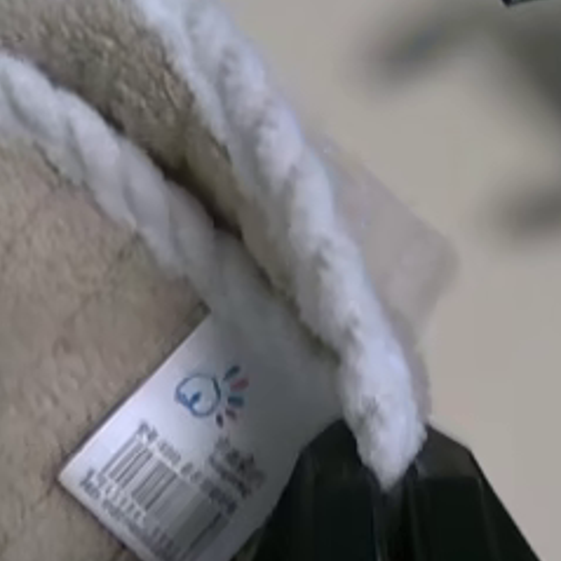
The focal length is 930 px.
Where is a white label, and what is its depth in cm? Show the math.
Location: (184, 470)
Edge pixels: (123, 540), (278, 373)
Apparent span = √((278 − 123)² + (540 − 373)²) = 228 px
Physical span ≈ 3.1 cm
Distance = focal length × physical span / apparent span = 930 × 3.1 / 228 = 12.6 cm
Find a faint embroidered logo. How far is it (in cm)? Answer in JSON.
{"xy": [210, 397], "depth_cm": 12.8}
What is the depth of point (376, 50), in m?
0.358
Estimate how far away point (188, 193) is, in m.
0.137
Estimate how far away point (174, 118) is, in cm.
13.4
